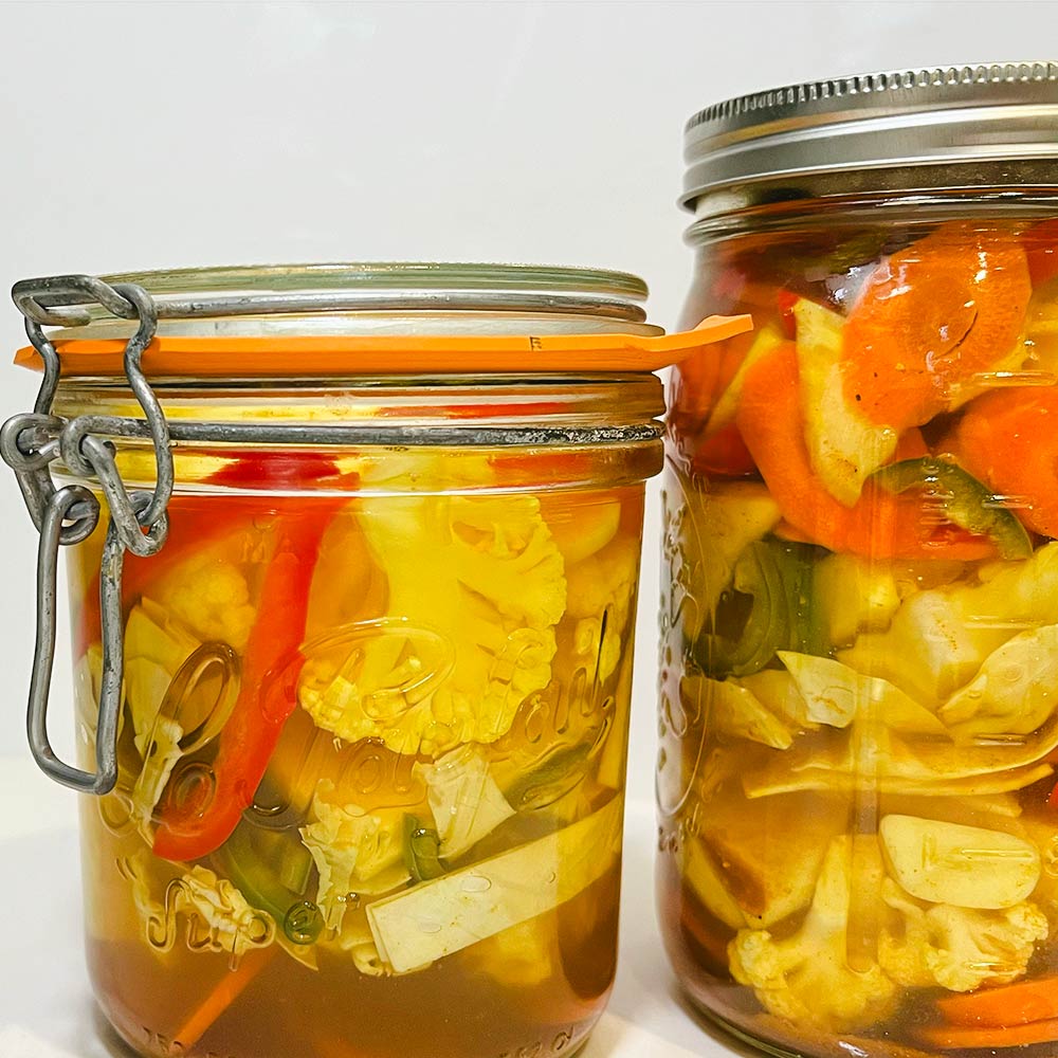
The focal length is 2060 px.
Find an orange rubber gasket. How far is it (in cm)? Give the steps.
Position in the image: (390, 352)
Endpoints: (15, 358), (750, 326)
Size in the image = √((750 - 15)² + (358 - 326)²) = 736 px
Physical size ≈ 12.0 cm
Distance = focal length · physical size / size in the image = 2060 · 12.0 / 736 = 33.6 cm
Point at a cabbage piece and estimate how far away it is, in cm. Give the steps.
Position in the image: (494, 892)
Endpoints: (378, 947), (619, 835)
Size in the image = √((619 - 378)² + (947 - 835)²) = 266 px
Physical size ≈ 4.7 cm
Distance = focal length · physical size / size in the image = 2060 · 4.7 / 266 = 36.4 cm
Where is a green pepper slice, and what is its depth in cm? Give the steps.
Position in the image: (960, 500)
Endpoints: (890, 464), (1032, 545)
Size in the image = √((1032 - 890)² + (545 - 464)²) = 163 px
Physical size ≈ 2.8 cm
Distance = focal length · physical size / size in the image = 2060 · 2.8 / 163 = 35.4 cm
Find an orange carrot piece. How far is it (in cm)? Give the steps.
Position in the image: (813, 498)
Endpoints: (743, 401), (971, 560)
Size in the image = √((971 - 743)² + (560 - 401)²) = 278 px
Physical size ≈ 5.0 cm
Distance = focal length · physical size / size in the image = 2060 · 5.0 / 278 = 37.1 cm
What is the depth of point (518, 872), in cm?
36.6
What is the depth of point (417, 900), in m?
0.355
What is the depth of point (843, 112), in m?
0.357
